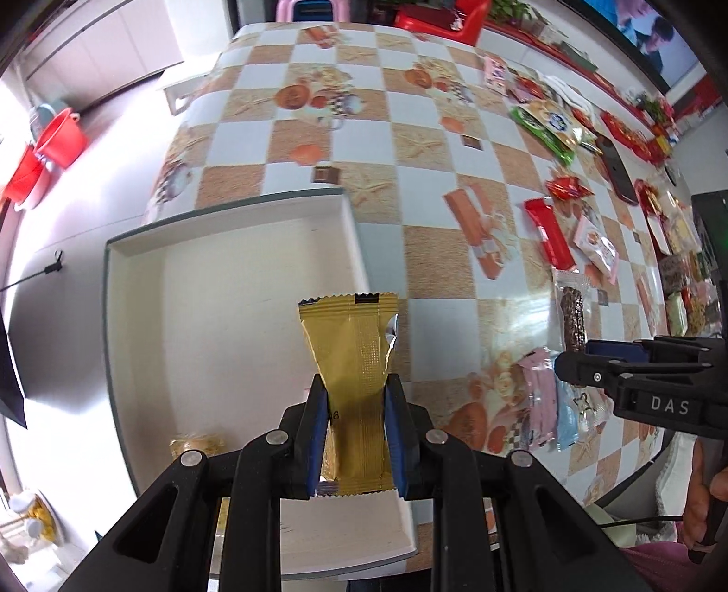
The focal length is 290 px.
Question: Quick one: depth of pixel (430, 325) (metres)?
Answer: Its depth is about 0.219 m.

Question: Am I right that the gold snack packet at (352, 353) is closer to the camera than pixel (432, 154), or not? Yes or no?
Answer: Yes

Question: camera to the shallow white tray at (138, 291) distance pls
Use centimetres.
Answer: About 18.3 cm.

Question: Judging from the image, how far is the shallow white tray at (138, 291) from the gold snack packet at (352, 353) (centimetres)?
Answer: 19.9 cm or so.

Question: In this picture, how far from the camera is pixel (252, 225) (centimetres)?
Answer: Close to 21.2 cm.

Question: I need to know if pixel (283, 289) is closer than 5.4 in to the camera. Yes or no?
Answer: No

